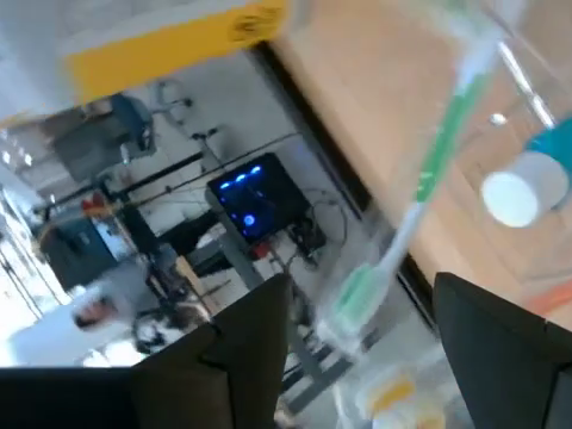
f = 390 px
How much further away from here is the surface at (61, 353) than the surface at (409, 192)?
9.4 ft.

How much further away from here is the surface at (361, 39) than the surface at (185, 395)?
0.8 ft.

Tell me how far it is between the surface at (257, 123) and the surface at (200, 299).
3.8 ft.

If I'm looking through this camera, how far away is the surface at (257, 123)?
8.2 ft.

